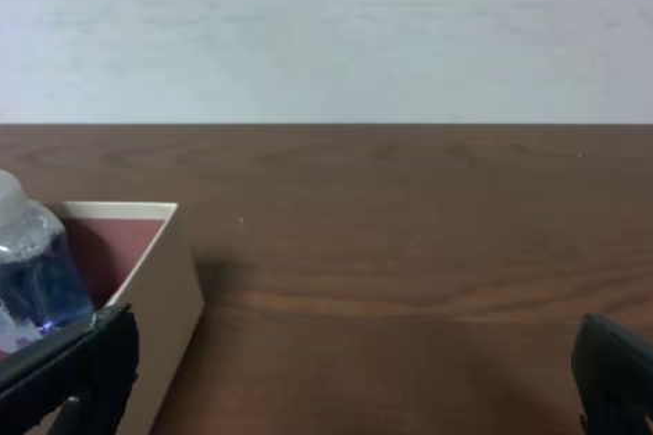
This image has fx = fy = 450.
What lateral correction lines the TCP up with the bottle at pixel <3, 249>, in mm?
Approximately 185 millimeters to the left.
Determine if the end effector, advanced 90 millimeters along its pointing direction, would still be short of the bottle at pixel <3, 249>. Return a boolean.
true
